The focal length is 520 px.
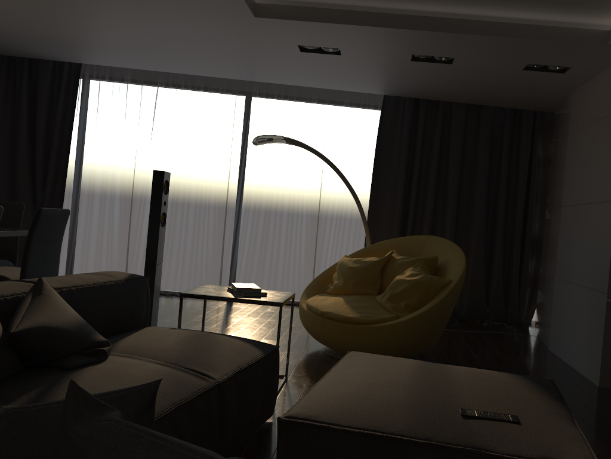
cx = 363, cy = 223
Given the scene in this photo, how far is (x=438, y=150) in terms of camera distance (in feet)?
19.7

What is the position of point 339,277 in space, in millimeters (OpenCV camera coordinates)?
(-208, 461, 4542)

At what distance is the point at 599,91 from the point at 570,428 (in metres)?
3.37

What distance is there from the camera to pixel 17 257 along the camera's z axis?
4.50 m

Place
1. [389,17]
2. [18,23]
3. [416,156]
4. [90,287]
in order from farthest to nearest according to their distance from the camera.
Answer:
[416,156] → [18,23] → [389,17] → [90,287]

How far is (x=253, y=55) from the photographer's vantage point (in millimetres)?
4835

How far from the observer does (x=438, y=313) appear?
370 centimetres

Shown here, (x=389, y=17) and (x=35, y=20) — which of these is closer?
(x=389, y=17)

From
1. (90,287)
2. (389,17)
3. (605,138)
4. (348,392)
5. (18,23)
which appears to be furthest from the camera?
(18,23)

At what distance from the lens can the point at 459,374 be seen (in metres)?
2.30

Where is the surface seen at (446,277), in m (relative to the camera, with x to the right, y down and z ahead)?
(0.65, 0.42, 4.12)

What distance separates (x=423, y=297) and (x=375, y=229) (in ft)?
7.19

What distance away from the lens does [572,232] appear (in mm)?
4742

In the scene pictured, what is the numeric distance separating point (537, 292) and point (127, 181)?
4.98 metres

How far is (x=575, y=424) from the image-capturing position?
77.9 inches

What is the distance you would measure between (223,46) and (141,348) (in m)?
3.18

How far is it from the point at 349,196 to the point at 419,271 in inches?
95.6

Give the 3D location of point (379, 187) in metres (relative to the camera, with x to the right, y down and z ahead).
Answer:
(0.18, -0.42, 6.01)

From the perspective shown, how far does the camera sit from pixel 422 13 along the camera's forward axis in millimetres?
3963

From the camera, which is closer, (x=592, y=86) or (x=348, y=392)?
(x=348, y=392)

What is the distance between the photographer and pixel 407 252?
475 centimetres

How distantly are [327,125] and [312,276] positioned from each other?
71.8 inches
